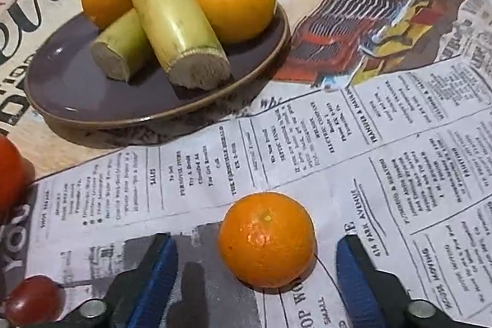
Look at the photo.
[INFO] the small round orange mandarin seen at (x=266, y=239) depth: 12 cm.
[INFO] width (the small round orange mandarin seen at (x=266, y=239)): 4 cm.
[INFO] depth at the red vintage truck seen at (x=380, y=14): 23 cm.
